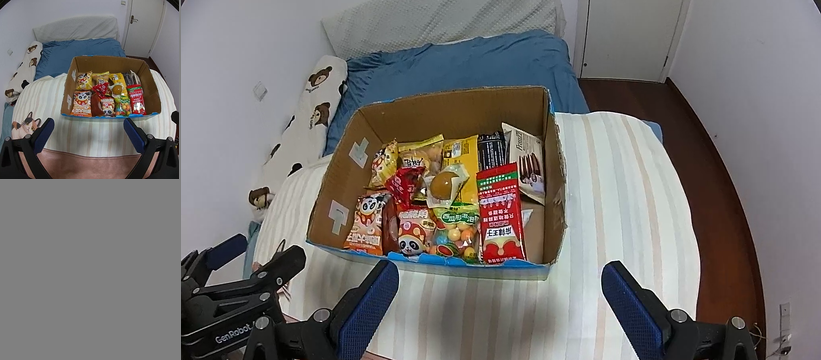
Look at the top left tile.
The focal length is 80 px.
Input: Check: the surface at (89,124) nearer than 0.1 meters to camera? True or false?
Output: False.
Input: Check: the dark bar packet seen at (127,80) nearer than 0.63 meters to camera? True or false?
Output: True.
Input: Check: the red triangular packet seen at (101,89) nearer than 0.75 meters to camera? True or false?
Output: True.
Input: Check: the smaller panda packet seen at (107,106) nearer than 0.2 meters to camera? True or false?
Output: False.
